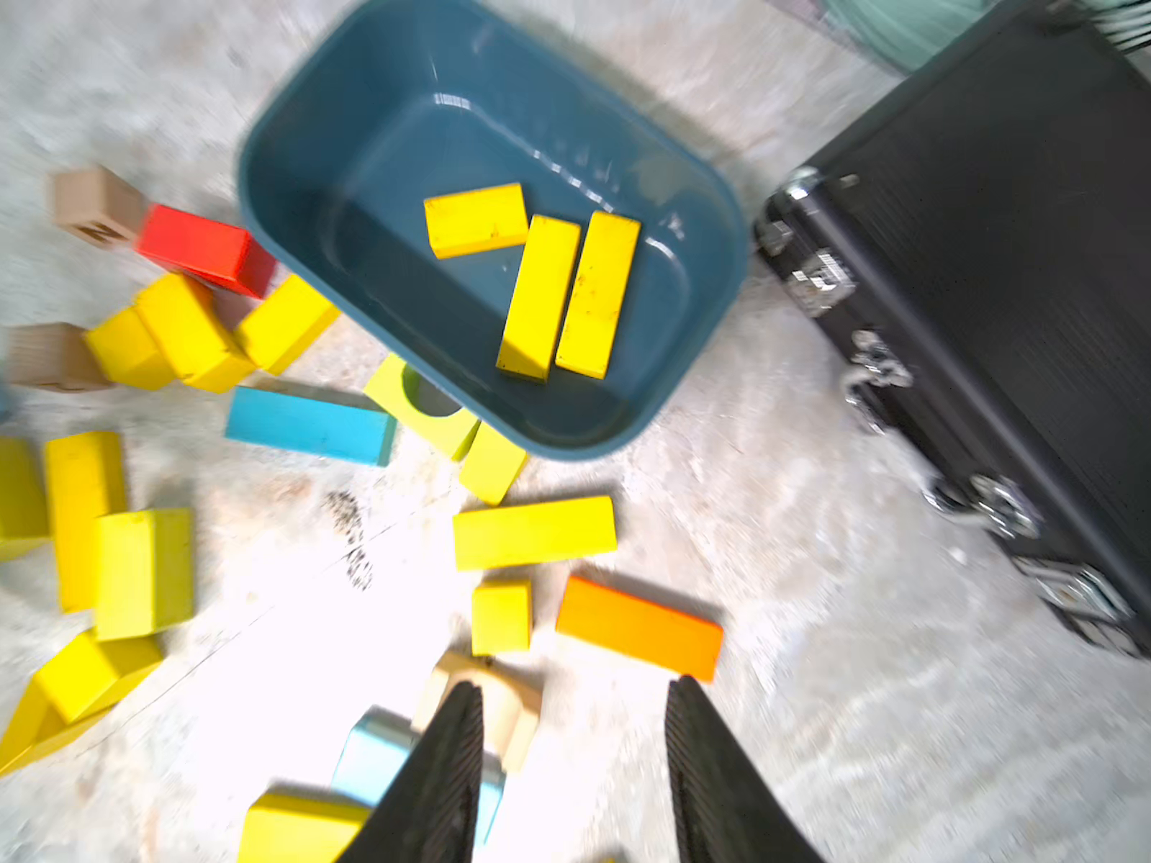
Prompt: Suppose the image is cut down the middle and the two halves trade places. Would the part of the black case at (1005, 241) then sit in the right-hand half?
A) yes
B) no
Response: B

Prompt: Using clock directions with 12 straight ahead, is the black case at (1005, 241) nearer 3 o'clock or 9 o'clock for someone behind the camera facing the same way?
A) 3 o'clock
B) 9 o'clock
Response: A

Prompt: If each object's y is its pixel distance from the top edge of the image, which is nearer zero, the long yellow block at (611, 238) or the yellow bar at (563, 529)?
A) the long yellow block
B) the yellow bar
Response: A

